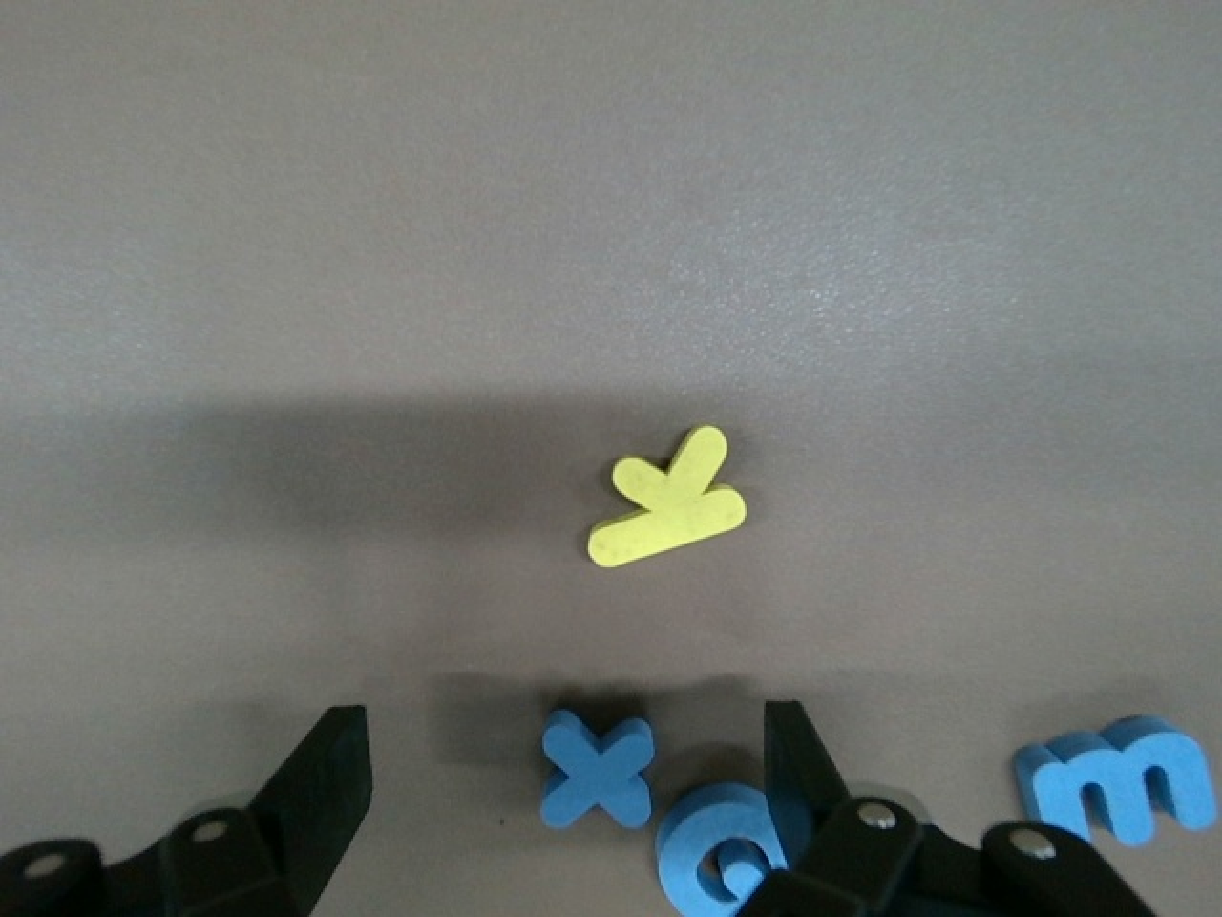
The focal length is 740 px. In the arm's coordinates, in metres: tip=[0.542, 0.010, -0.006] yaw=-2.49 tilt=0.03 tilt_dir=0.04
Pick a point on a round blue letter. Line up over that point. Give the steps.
Round blue letter: pixel (716, 862)
Spot straight below the gripper: (566, 730)
Offset right in the picture ≈ 0.034 m
Offset up in the picture ≈ -0.033 m
Picture right, in the arm's axes = (cos(yaw), sin(yaw)) = (cos(-2.49), sin(-2.49)) = (-0.795, -0.606)
Picture up, in the arm's axes = (-sin(yaw), cos(yaw)) = (0.606, -0.795)
Move = offset right × picture right + offset up × picture up = 0.034 × (-0.795, -0.606) + (-0.033) × (0.606, -0.795) = (-0.047, 0.006) m
Goal = tip + move = (0.542, 0.010) + (-0.047, 0.006) = (0.495, 0.016) m
Distance to move = √((-0.047)² + 0.006²) = 0.047 m
Already lined up (within 0.02 m)? 0.047 ≥ 0.02, so no
